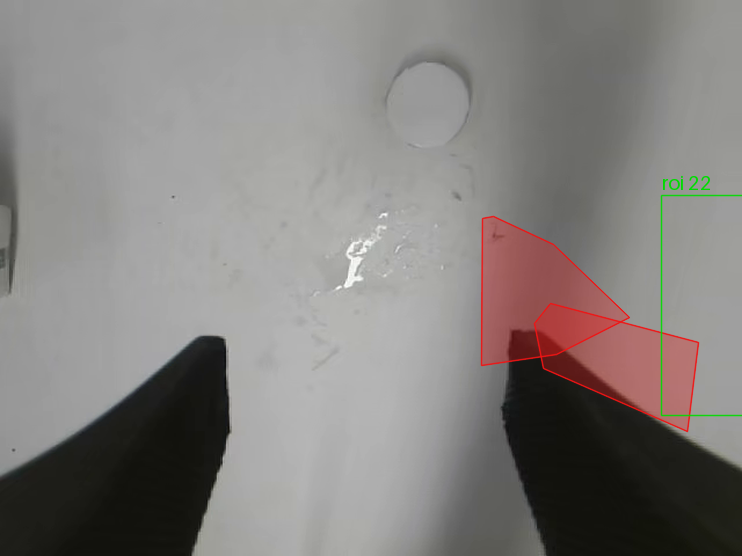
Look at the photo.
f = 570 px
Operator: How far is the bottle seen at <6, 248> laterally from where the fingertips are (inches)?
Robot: Left: 7.8 in
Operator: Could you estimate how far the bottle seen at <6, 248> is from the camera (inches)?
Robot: Roughly 12.6 in
